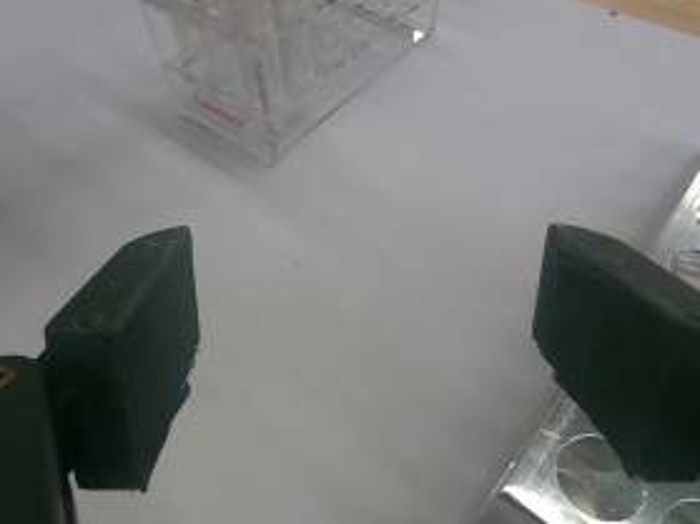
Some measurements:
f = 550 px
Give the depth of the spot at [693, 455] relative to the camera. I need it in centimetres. It's roughly 7.6 centimetres from the lens.
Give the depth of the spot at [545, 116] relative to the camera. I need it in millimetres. Roughly 309 millimetres from the viewpoint.
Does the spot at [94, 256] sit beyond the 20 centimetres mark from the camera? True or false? true
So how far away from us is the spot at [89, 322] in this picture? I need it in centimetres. It's roughly 6.9 centimetres from the lens.
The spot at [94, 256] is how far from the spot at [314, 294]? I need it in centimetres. ~10.9 centimetres
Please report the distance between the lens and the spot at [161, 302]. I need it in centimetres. The depth is 8.3 centimetres.
